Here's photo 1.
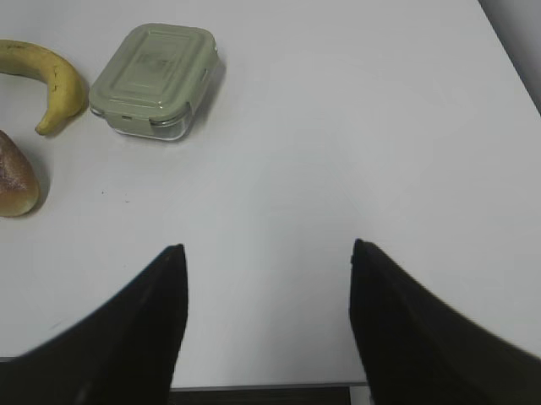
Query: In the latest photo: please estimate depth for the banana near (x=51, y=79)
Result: Maybe 43.7 centimetres.
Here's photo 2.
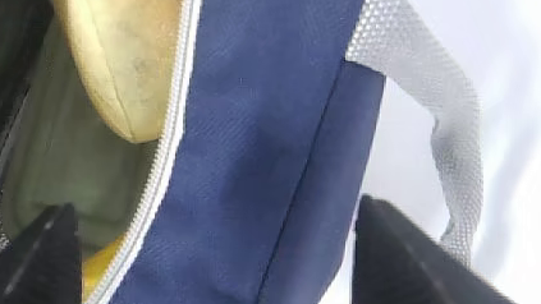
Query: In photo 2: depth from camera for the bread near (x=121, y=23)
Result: 21.5 centimetres or so.
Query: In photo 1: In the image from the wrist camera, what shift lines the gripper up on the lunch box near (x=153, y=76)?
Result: Move the gripper 10.6 centimetres left and 0.4 centimetres up.
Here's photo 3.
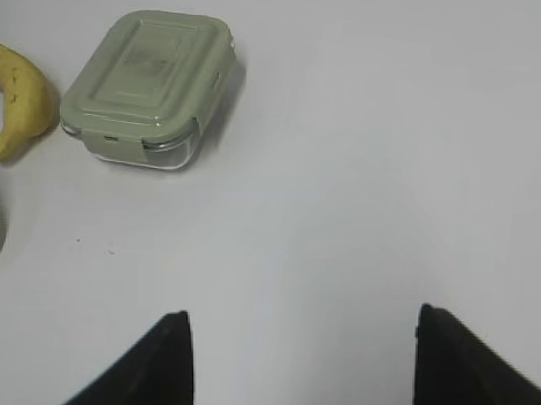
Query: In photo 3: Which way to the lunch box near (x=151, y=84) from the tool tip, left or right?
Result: Left for the lunch box near (x=151, y=84).
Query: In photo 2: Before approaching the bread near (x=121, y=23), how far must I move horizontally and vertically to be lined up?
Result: Roughly 3.0 centimetres left and 1.3 centimetres up.
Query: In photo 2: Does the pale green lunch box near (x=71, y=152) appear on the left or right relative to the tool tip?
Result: That's left.
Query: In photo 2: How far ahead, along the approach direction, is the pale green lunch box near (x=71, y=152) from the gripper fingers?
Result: Approximately 16.4 centimetres.
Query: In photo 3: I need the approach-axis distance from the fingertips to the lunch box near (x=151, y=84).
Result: 31.5 centimetres from the fingertips.
